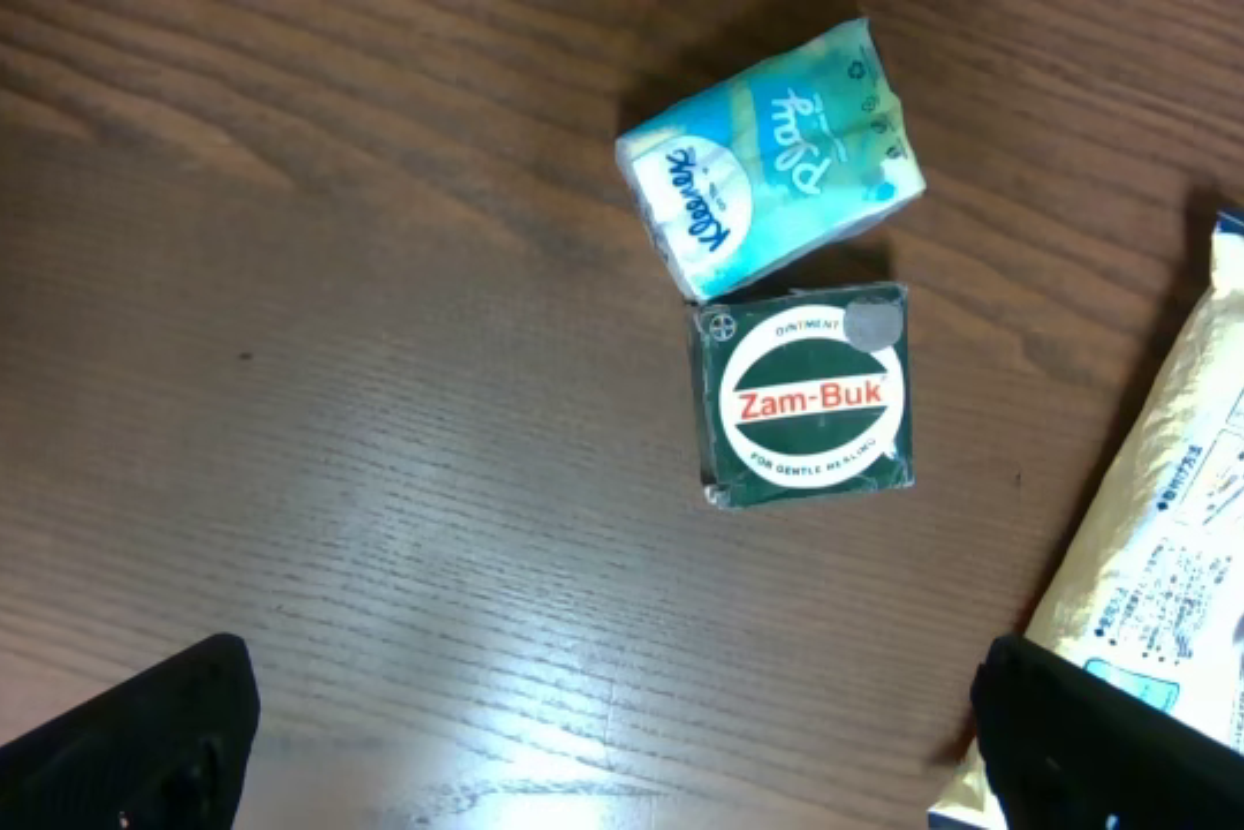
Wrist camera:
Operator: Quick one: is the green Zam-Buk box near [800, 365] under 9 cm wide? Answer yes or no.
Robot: yes
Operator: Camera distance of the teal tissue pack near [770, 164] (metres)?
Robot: 0.202 m
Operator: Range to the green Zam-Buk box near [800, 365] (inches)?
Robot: 8.8 in
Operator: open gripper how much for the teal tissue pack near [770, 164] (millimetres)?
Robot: 50 mm
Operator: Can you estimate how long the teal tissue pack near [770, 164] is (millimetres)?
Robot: 76 mm
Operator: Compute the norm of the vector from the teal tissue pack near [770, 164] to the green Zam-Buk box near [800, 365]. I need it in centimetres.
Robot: 5.8 cm
